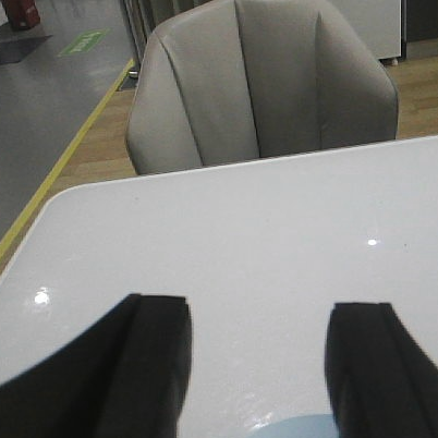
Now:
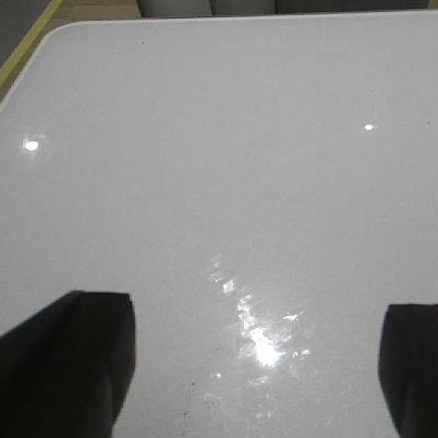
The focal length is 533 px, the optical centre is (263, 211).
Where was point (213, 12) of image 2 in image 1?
[202, 162]
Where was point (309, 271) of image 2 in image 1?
[310, 406]
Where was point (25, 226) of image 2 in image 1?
hidden
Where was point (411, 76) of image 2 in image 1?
[386, 202]
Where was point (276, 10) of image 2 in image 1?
[259, 153]
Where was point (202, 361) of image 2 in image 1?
out of view
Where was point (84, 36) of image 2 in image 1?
[84, 199]
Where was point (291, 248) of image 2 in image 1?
[289, 384]
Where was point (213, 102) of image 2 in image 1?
[204, 247]
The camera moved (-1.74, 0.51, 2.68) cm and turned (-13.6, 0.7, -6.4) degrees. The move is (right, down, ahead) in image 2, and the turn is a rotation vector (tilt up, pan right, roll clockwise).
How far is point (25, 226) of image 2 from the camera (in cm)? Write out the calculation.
Match in image 1: hidden, so can't triangulate
Depth ≈ 47.7 cm
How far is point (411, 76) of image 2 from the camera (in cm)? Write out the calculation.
Match in image 1: (386, 202)
Lens distortion: small
Without the rotation = (386, 202) rotated by (13.6, -0.7, 6.4) degrees = (390, 87)
Disparity in x = 390 - 411 = -21 px
Pixels from centre = 390 - 263 = 127 px
Depth = (focal length × move right - pixels from centre × move ahead) / disparity = (533 × (-1.74) - 127 × 2.68) / (-21) = (-927.42 - 340.36) / (-21) = -1267.78 / (-21) = 60.4 cm
